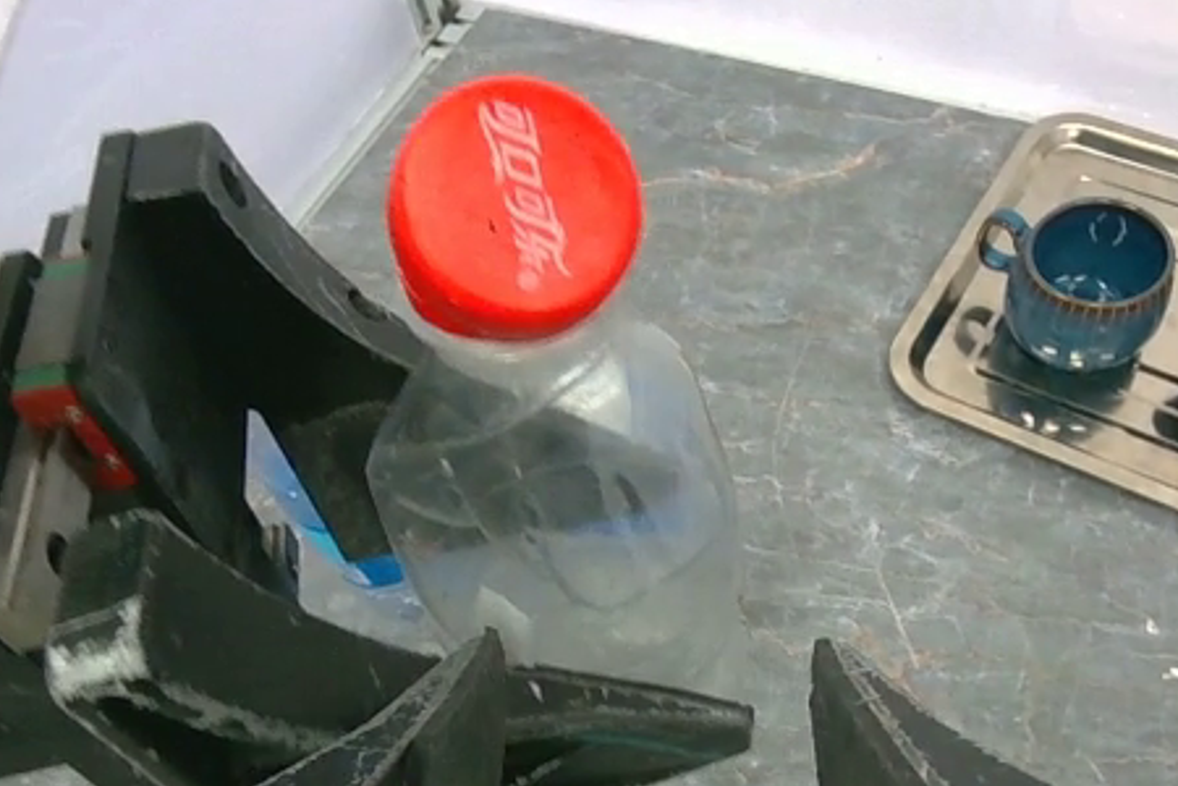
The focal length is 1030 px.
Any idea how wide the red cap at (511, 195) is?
about 0.029 metres
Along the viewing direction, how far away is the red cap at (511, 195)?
about 0.116 metres
